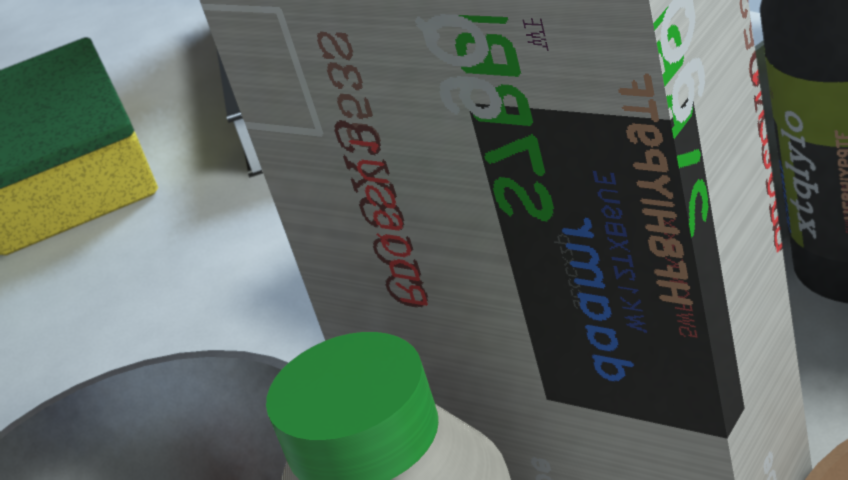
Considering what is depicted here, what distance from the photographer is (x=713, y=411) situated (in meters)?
0.28

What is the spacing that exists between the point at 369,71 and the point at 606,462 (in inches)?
3.96

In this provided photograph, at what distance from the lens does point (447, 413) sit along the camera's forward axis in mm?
278

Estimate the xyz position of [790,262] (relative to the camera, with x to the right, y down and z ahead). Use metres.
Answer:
(0.109, 0.007, 0.424)

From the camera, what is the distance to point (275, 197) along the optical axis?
314 millimetres

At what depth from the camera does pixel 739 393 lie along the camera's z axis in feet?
0.93

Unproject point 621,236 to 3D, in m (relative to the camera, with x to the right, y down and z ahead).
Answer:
(0.037, -0.001, 0.265)

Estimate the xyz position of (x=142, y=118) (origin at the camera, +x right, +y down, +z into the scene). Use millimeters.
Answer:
(-123, -53, 618)

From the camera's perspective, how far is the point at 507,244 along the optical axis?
283 mm

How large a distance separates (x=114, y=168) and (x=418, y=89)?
0.982ft

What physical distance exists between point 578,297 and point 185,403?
0.504 feet

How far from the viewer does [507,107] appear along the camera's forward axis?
0.26m

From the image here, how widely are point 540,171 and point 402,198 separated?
3.7 cm

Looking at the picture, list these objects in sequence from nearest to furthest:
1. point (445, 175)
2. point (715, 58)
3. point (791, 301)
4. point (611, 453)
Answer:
point (715, 58) → point (445, 175) → point (611, 453) → point (791, 301)

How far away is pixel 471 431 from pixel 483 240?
1.50 inches

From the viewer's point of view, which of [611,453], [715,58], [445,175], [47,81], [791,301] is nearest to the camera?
[715,58]

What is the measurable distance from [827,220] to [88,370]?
9.48 inches

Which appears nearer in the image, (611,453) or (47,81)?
(611,453)

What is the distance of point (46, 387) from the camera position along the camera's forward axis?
1.536 ft

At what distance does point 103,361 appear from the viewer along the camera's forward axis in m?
0.47

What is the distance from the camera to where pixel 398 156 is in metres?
0.28

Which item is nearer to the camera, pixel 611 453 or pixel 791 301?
pixel 611 453
